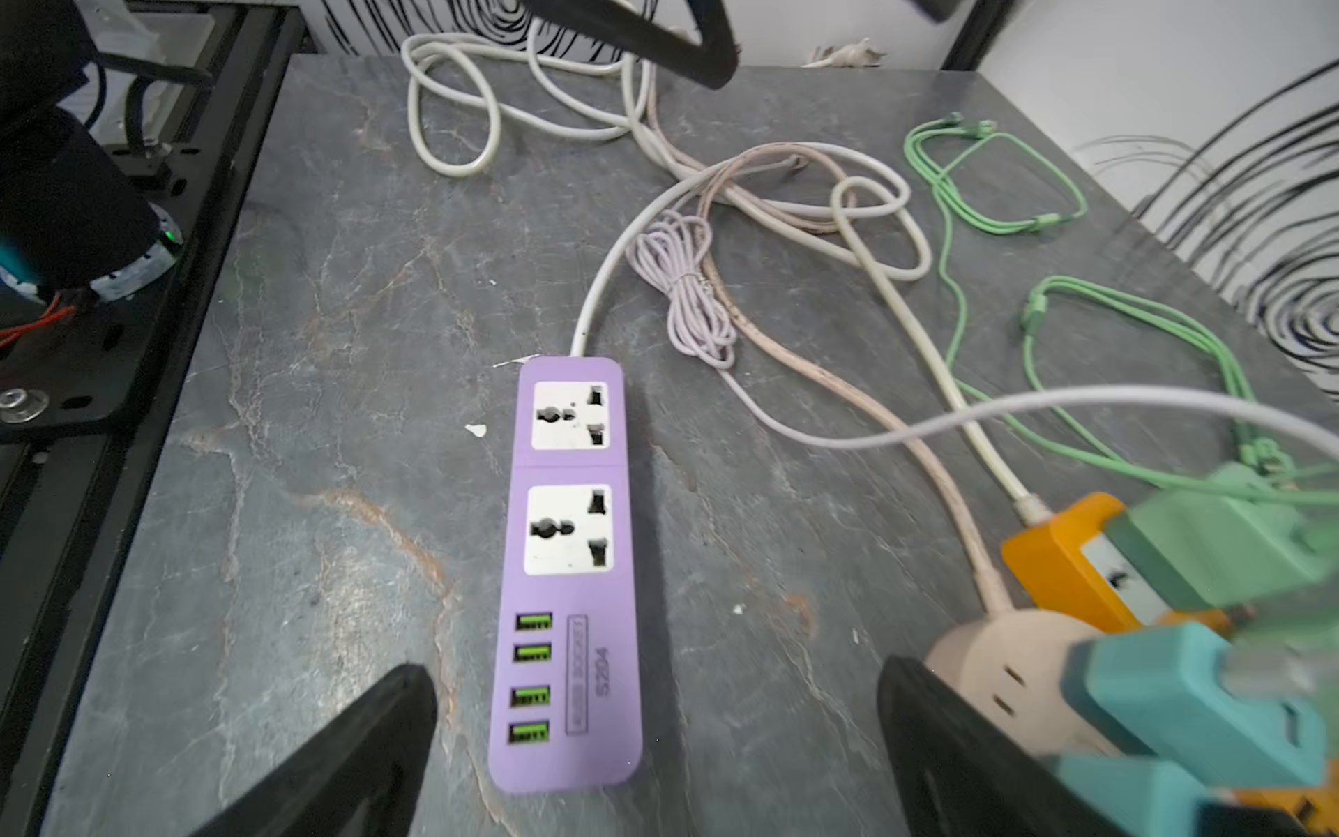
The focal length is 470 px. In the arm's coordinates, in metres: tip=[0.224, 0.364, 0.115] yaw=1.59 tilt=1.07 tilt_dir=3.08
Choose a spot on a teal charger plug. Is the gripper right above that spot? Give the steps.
Teal charger plug: at (1174, 672)
Where the gripper would land: (619, 710)
Error right in the picture ≈ 0.163 m
Error up in the picture ≈ 0.006 m
Picture right, in the arm's axes = (cos(yaw), sin(yaw)) = (cos(1.59), sin(1.59)) = (-0.019, 1.000)
Picture up, in the arm's axes = (-sin(yaw), cos(yaw)) = (-1.000, -0.019)
Move = error right · picture right + error up · picture up = 0.163 · (-0.019, 1.000) + 0.006 · (-1.000, -0.019) = (-0.009, 0.163) m
Target = tip + move = (0.224, 0.364) + (-0.009, 0.163) = (0.215, 0.527) m
Length of the move = √((-0.009)² + 0.163²) = 0.163 m
Lined up (within 0.02 m)? 0.163 ≥ 0.02, so no
